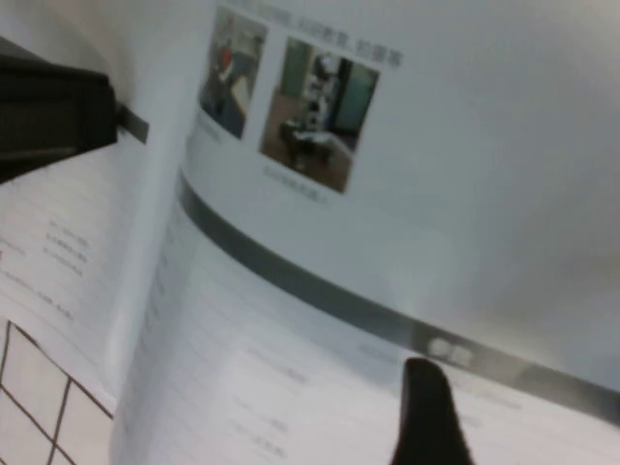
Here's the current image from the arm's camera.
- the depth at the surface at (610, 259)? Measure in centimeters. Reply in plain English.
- Along the camera's viewing axis, the surface at (610, 259) is 12.4 cm out.
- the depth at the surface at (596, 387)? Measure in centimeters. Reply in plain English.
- Along the camera's viewing axis, the surface at (596, 387) is 13.0 cm out.
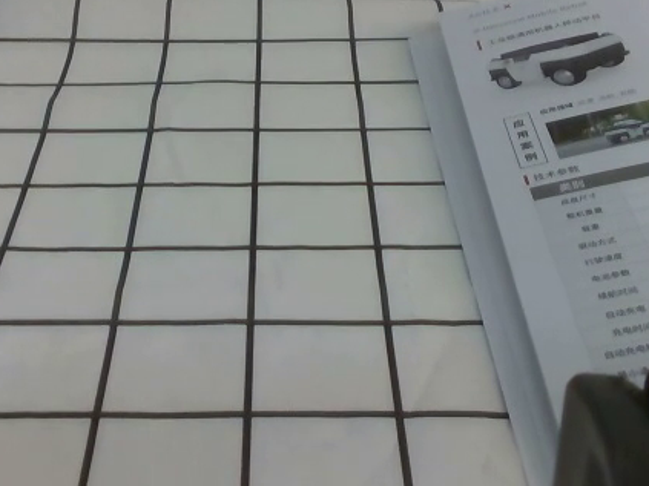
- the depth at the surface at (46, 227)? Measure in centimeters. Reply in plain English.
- Along the camera's viewing axis, the surface at (46, 227) is 38.6 cm out.
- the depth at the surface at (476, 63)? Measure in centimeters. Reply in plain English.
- Along the camera's viewing axis, the surface at (476, 63) is 41.9 cm out.
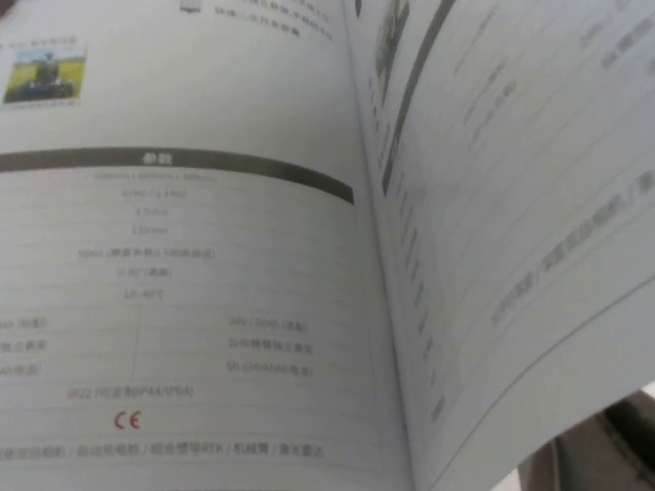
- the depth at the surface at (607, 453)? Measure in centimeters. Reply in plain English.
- Along the camera's viewing axis, the surface at (607, 453) is 8.1 cm out.
